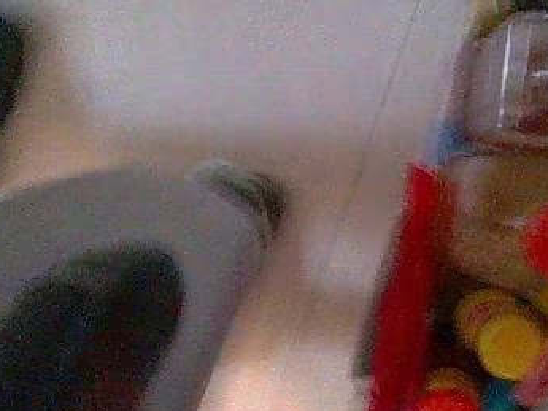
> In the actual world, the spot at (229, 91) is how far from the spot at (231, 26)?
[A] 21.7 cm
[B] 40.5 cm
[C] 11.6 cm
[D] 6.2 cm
D
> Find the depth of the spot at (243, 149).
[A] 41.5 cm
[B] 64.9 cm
B
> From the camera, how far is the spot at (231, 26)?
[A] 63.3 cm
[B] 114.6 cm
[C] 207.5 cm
A
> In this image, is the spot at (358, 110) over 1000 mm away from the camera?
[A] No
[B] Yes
A
